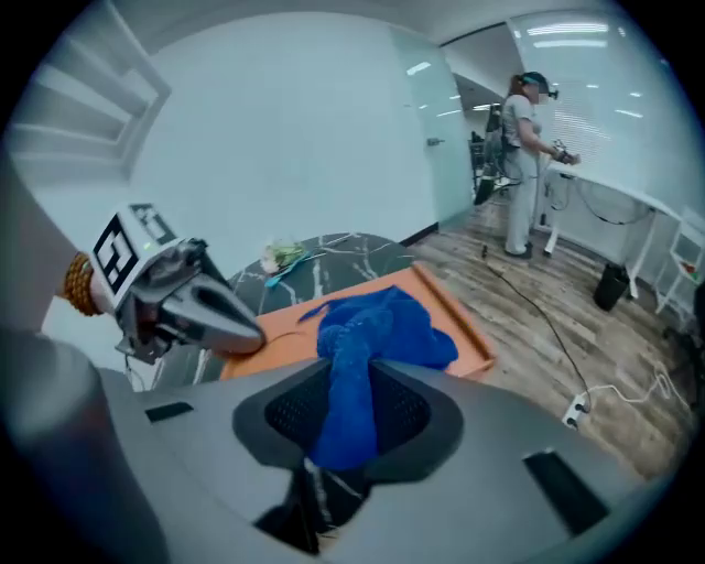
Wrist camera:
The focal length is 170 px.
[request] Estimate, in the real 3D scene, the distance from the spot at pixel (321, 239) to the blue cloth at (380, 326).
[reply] Around 0.566m, point to point.
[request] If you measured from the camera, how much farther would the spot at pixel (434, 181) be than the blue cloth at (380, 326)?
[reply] Approximately 1.430m.
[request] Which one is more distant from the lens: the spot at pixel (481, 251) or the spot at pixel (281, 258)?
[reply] Farther: the spot at pixel (481, 251)
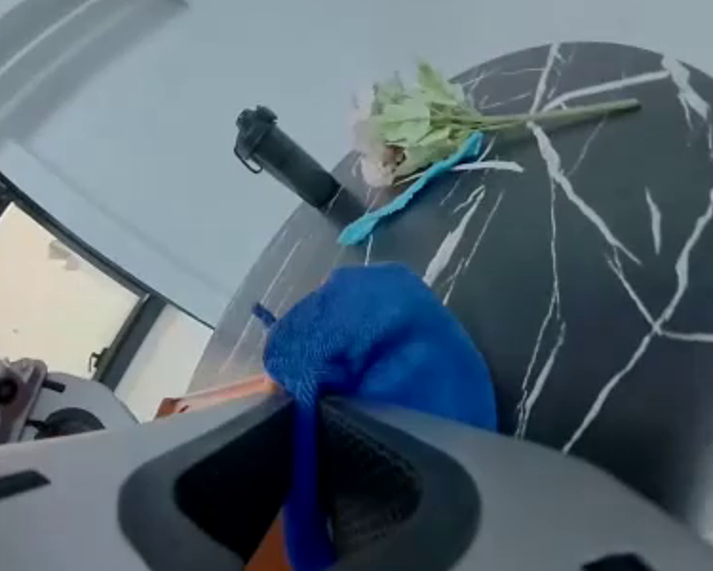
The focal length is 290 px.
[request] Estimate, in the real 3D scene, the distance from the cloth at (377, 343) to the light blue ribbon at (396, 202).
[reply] Around 0.206m, point to point.
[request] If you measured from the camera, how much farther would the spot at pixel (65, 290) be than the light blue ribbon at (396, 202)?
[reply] Approximately 0.585m.
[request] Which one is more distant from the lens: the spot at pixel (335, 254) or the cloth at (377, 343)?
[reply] Farther: the spot at pixel (335, 254)
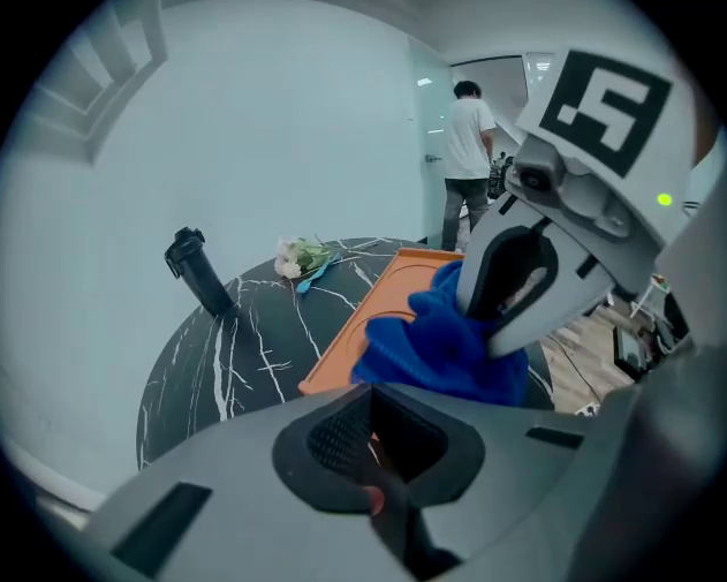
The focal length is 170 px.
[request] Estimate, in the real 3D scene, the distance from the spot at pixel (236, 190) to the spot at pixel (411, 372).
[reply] Around 1.176m, point to point.
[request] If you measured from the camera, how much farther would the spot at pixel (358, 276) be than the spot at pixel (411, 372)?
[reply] Approximately 0.294m.
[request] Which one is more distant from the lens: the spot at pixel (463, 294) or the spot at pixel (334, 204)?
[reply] Farther: the spot at pixel (334, 204)
